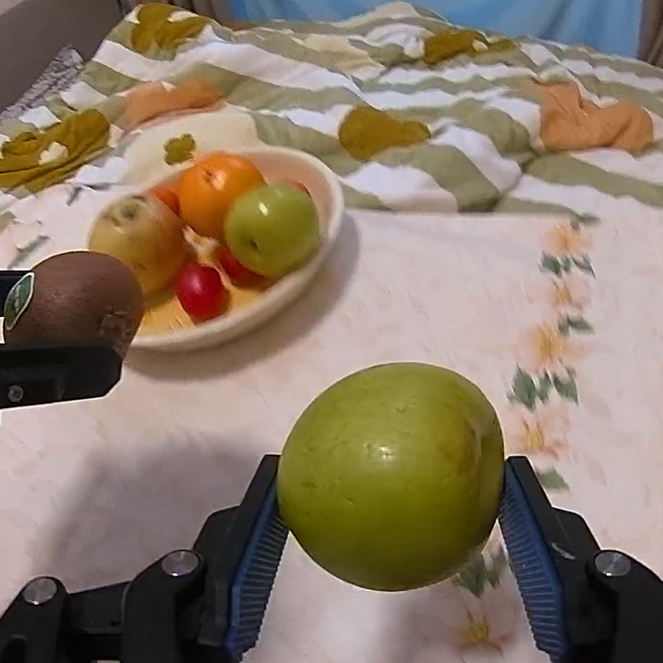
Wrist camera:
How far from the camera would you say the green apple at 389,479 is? 0.088 metres
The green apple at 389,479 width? 0.048 metres
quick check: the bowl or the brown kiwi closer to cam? the brown kiwi
